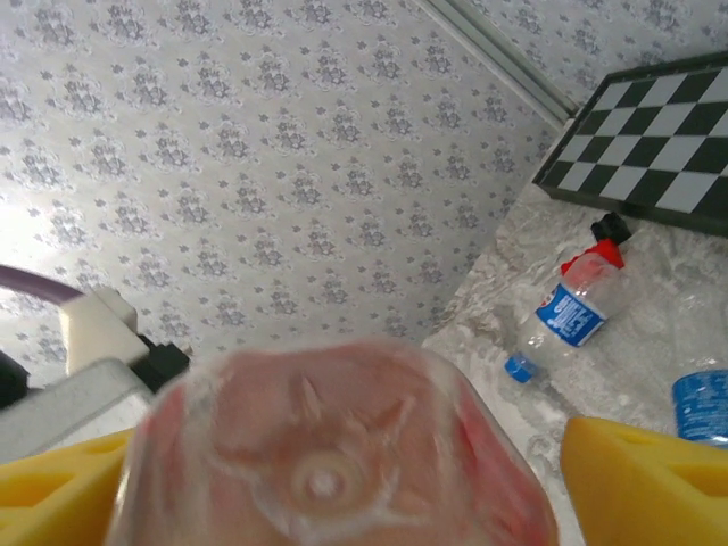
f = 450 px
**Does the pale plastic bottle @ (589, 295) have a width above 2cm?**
Yep.

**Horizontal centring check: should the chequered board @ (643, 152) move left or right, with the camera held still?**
left

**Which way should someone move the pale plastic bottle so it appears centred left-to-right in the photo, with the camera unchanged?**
left

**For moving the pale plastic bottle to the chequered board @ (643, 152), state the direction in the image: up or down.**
up

